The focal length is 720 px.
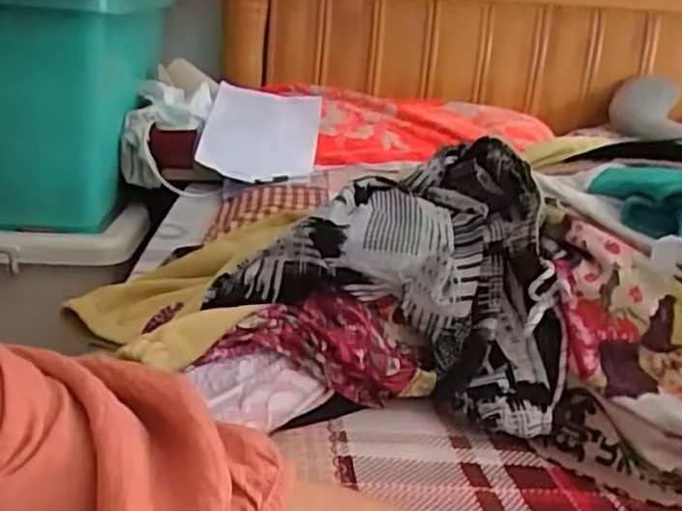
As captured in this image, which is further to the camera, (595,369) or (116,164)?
(116,164)

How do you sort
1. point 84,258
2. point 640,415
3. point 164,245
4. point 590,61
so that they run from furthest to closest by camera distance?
1. point 590,61
2. point 84,258
3. point 164,245
4. point 640,415

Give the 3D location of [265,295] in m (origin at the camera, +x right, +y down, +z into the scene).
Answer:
(-0.071, 0.037, 0.658)

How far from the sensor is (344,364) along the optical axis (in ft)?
1.985

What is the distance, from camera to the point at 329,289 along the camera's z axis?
637 mm

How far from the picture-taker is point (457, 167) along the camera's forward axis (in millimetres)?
711

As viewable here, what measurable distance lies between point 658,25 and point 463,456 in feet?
5.912

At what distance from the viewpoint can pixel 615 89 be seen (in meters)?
1.974

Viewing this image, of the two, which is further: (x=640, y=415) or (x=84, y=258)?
(x=84, y=258)

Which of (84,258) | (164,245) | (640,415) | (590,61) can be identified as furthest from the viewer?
(590,61)

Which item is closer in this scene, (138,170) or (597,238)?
(597,238)

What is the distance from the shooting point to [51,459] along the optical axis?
0.210 meters

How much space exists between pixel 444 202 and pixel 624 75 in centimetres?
147.9

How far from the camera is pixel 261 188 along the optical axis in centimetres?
124.0

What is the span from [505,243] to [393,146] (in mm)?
822

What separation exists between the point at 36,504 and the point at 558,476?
45.1 cm

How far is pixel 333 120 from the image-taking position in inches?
60.18

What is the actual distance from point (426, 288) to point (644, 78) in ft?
5.189

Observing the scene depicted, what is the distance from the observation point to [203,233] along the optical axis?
3.640ft

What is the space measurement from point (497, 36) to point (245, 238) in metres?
1.484

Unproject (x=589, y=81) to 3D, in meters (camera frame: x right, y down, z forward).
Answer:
(0.643, -0.456, 1.951)

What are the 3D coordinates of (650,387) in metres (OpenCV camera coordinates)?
(0.239, 0.103, 0.583)

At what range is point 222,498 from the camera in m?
0.224
